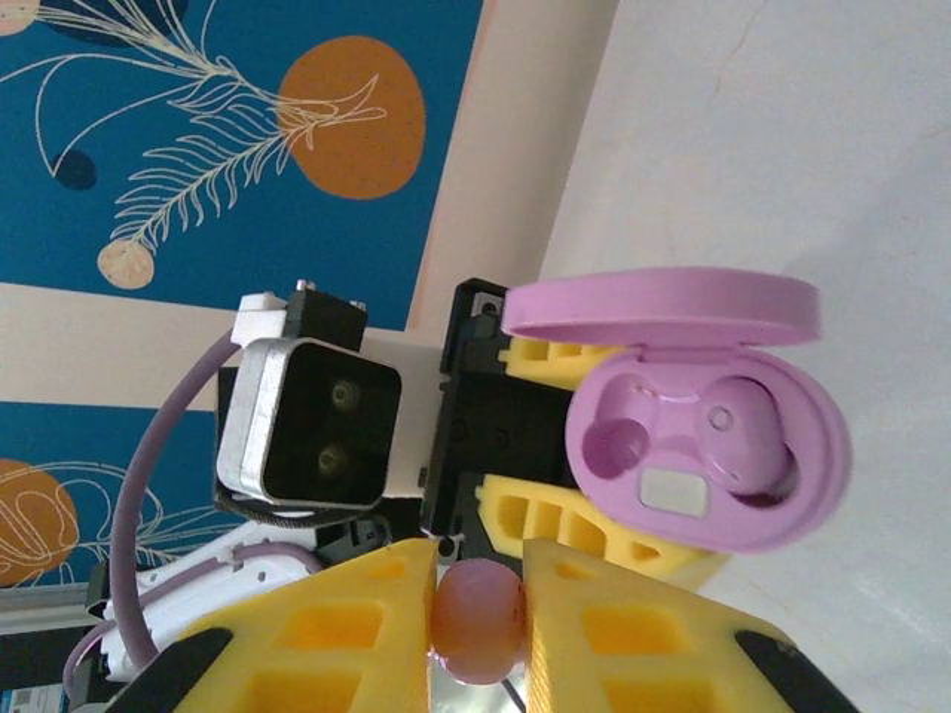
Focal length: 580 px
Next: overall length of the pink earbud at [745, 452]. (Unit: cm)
2.1
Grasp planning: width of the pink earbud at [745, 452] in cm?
1.5
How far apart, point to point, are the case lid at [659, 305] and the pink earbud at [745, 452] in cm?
3.6
